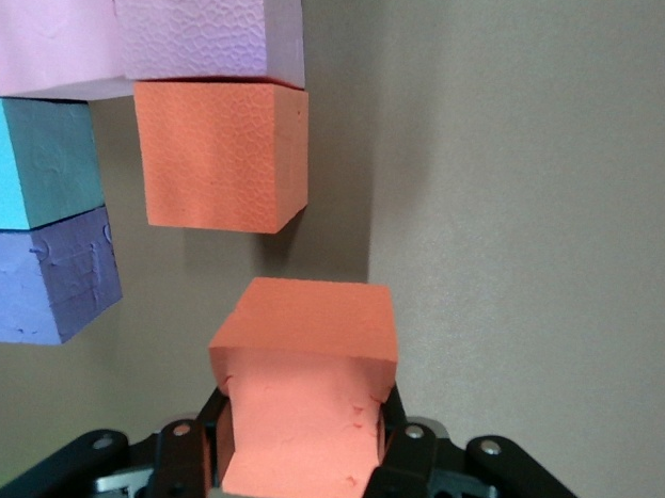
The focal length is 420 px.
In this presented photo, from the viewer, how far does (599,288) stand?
0.222 metres

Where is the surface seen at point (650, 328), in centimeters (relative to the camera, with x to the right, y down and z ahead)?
(17.5, 4.4, 22.4)

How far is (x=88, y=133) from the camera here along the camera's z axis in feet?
0.764

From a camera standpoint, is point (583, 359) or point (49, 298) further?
point (583, 359)

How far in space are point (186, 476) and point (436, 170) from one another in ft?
0.586

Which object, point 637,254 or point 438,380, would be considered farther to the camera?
point 438,380

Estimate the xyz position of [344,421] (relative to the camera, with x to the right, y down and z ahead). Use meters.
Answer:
(0.004, 0.056, 0.132)

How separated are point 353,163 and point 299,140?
3.4cm

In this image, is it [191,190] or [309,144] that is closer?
[191,190]

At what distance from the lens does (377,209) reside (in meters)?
0.227

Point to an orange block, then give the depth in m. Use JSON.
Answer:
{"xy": [306, 398], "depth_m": 0.130}

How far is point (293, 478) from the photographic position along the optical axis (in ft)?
0.462

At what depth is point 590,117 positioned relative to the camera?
19.8 centimetres

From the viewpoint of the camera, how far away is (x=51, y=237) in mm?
210

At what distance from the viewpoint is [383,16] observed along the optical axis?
19.8 centimetres

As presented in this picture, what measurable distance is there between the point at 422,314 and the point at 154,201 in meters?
0.156

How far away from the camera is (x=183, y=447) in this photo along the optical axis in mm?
107

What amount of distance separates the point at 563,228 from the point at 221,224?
17.3 cm
